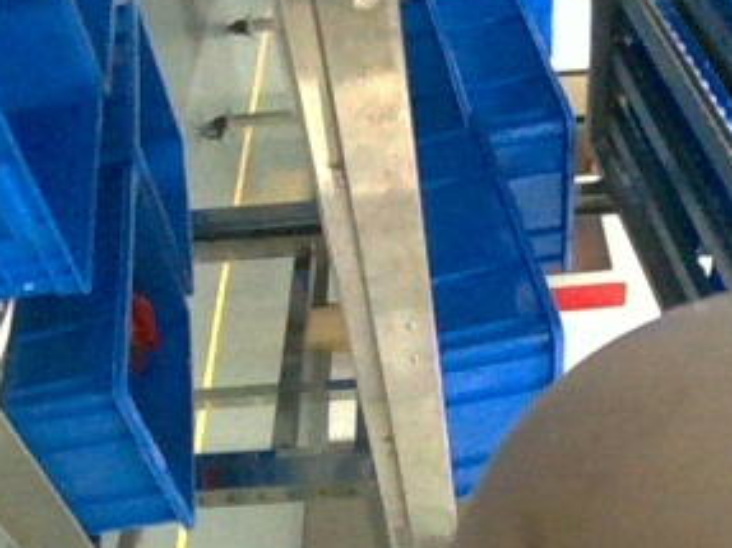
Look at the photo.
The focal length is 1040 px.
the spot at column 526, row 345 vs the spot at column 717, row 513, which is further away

the spot at column 526, row 345

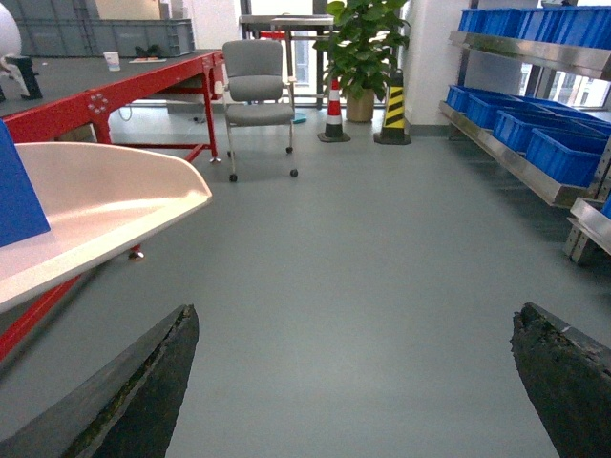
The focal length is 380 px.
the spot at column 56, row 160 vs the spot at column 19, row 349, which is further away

the spot at column 19, row 349

